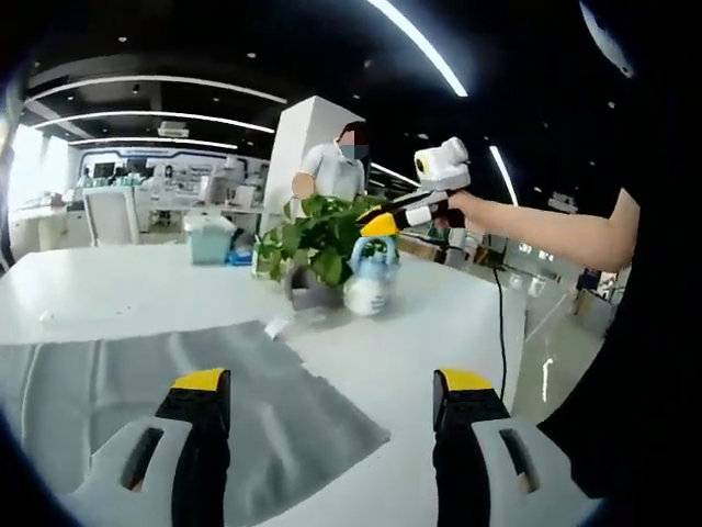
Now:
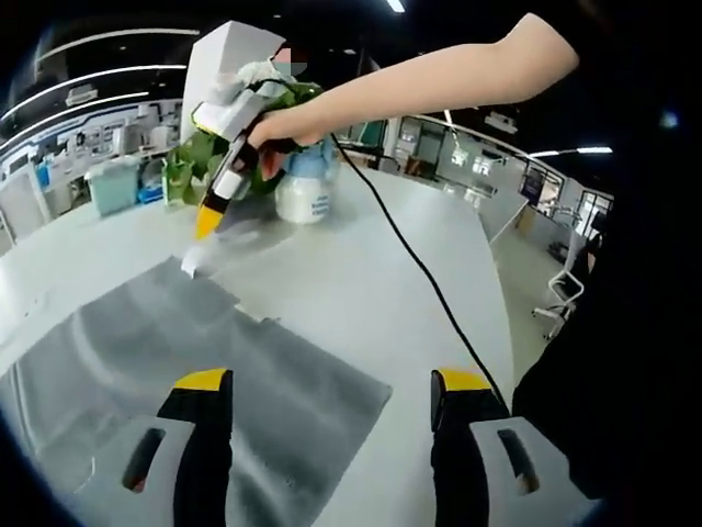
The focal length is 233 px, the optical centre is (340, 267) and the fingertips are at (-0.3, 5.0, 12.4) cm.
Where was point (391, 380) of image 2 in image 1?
[391, 430]
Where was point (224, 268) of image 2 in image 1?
[298, 338]
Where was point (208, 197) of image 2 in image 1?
[292, 279]
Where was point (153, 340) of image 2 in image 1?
[238, 371]
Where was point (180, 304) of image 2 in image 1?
[262, 354]
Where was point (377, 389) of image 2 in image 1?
[379, 433]
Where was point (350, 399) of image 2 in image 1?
[357, 435]
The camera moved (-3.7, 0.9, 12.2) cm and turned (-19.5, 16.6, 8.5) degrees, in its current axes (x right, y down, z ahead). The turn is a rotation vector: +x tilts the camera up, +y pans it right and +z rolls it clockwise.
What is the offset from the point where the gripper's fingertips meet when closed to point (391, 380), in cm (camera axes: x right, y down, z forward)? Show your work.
Same point in image 1: (391, 430)
Lens distortion: too large to triangulate
Estimated depth: about 19.3 cm
Right of the camera: about 4.8 cm
Down from the camera: about 10.4 cm
From the fingertips = (right, down, depth) - fingertips = (4.8, 10.4, 19.3) - (-0.3, 5.0, 12.4) = (5.1, 5.4, 6.9) cm
Between the fingers? no
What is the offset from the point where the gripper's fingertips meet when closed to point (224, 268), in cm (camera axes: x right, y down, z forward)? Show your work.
Same point in image 1: (298, 338)
Lens distortion: small
Corrected for the turn = (298, 338) rotated by (19.5, -16.6, -8.5) degrees = (232, 270)
Parallax in x = 232 - 224 = 8 px, too small to triangulate
Estimated depth: about 29.0 cm
Right of the camera: about -15.8 cm
Down from the camera: about 0.2 cm
From the fingertips = (right, down, depth) - fingertips = (-15.8, 0.2, 29.0) - (-0.3, 5.0, 12.4) = (-15.5, -4.8, 16.6) cm
Between the fingers? no
